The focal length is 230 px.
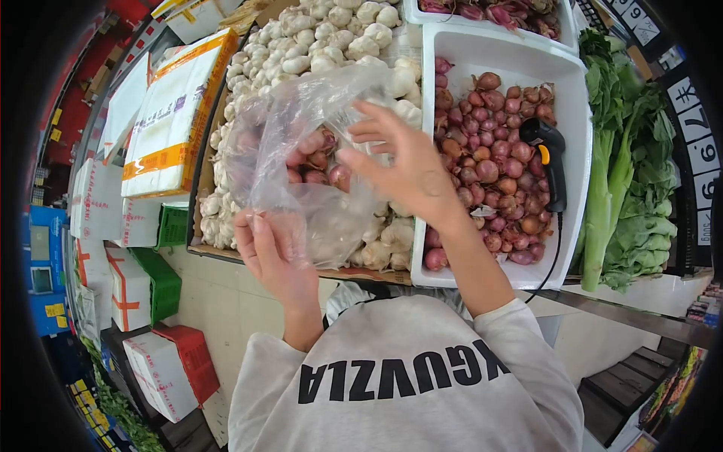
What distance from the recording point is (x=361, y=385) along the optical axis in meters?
0.190

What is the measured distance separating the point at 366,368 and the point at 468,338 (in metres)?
0.121

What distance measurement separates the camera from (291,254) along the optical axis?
19.4 centimetres

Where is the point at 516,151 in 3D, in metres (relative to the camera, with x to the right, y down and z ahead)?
(0.236, -0.132, 0.327)

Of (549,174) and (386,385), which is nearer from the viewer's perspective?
(386,385)

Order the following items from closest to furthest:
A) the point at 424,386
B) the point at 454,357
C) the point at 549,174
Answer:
the point at 424,386, the point at 454,357, the point at 549,174

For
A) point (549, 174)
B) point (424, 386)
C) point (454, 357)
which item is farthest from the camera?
point (549, 174)

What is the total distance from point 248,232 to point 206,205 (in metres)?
0.365

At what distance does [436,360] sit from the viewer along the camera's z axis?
210mm

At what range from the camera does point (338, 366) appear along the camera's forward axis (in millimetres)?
215

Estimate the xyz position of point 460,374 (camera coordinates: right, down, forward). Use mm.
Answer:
(83, 145, 189)

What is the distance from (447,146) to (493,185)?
0.113m

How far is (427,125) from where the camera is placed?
0.918 feet

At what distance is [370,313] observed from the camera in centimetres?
34.2

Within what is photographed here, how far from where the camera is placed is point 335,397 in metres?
0.177

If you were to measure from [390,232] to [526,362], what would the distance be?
0.287m

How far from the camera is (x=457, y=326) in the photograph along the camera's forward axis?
0.857 ft

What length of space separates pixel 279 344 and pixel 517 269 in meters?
0.422

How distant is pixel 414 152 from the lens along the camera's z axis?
0.179m

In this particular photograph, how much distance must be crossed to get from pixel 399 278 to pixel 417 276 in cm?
3.1

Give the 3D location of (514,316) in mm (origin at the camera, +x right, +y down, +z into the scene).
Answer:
(176, 112, 245)

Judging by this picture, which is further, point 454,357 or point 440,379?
point 454,357
